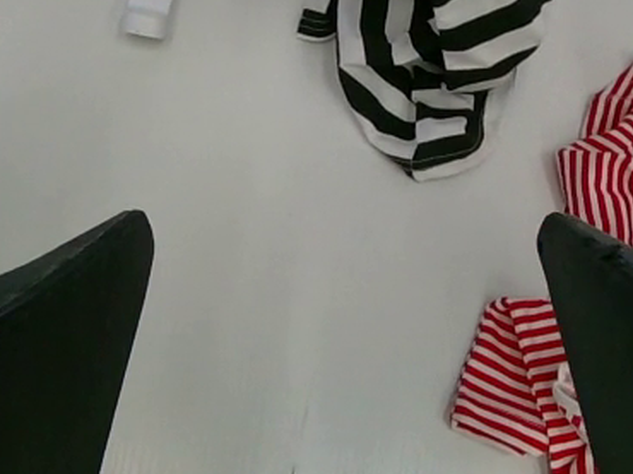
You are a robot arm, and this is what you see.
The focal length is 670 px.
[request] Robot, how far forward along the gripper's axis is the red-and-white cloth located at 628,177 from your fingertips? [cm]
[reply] 20.3 cm
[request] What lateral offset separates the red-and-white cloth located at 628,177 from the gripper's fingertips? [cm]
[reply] right 18.7 cm
